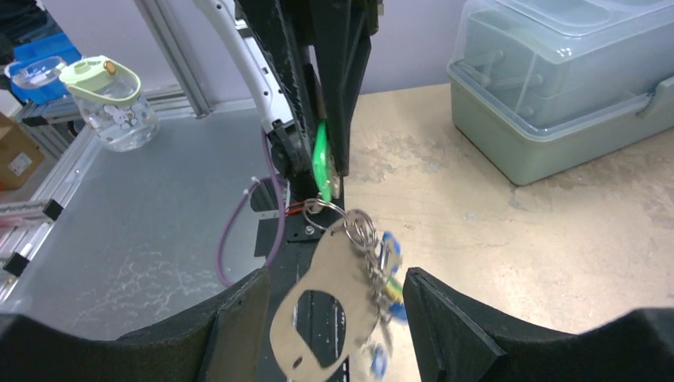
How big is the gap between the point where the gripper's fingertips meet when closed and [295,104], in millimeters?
78

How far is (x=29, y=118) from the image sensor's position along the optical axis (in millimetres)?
980

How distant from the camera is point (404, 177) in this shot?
0.561m

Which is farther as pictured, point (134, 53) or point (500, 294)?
point (134, 53)

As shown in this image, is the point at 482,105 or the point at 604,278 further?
the point at 482,105

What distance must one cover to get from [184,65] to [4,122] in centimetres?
224.6

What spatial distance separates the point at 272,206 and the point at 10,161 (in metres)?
2.429

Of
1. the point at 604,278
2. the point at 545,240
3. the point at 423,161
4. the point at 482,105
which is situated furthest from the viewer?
the point at 423,161

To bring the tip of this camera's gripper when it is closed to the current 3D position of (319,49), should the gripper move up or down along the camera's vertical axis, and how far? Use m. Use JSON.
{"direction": "up", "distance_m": 0.095}

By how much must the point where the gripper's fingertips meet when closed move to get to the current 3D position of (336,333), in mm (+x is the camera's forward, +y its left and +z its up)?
(266, 5, -129)

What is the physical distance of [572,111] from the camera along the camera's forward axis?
0.419 metres

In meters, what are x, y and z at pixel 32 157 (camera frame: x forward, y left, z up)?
(2.185, 1.994, 0.238)

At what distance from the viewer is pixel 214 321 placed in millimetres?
82

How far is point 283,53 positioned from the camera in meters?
0.140

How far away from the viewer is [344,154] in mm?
167

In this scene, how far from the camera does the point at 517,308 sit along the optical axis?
0.403 meters

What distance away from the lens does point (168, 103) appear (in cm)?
80.8

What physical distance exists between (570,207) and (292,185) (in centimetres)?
40.4

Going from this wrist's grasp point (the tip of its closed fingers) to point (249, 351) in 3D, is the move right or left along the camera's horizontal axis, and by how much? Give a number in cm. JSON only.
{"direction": "left", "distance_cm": 2.7}

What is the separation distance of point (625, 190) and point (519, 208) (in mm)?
152

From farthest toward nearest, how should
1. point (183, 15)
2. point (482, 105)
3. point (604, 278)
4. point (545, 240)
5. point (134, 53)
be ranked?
point (134, 53), point (183, 15), point (482, 105), point (545, 240), point (604, 278)

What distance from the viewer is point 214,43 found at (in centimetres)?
67.3

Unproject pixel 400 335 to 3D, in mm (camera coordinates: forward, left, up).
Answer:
(403, -67, -164)

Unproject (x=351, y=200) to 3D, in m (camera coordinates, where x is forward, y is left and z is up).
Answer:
(0.548, -0.014, -0.009)

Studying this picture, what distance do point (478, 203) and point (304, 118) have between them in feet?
1.370

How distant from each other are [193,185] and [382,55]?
44.6 cm

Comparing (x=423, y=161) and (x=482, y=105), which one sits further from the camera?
(x=423, y=161)
